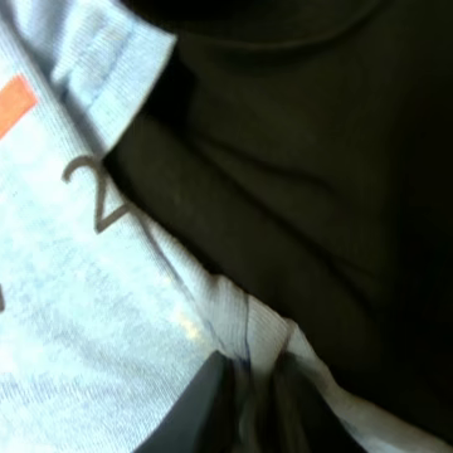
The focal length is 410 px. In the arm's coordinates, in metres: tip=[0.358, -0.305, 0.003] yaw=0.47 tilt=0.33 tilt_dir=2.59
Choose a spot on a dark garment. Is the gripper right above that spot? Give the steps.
Dark garment: pixel (386, 152)
Where the gripper would land: (249, 374)
Gap right in the picture ≈ 0.029 m
Gap up in the picture ≈ 0.052 m
Picture right, in the arm's axes = (cos(yaw), sin(yaw)) = (cos(0.47), sin(0.47)) = (0.892, 0.453)
Picture up, in the arm's axes = (-sin(yaw), cos(yaw)) = (-0.453, 0.892)
Move = gap right × picture right + gap up × picture up = 0.029 × (0.892, 0.453) + 0.052 × (-0.453, 0.892) = (0.002, 0.060) m
Target = tip + move = (0.358, -0.305) + (0.002, 0.060) = (0.360, -0.245) m
Length of the move = √(0.002² + 0.060²) = 0.060 m
Lined up (within 0.02 m)? 0.060 ≥ 0.02, so no
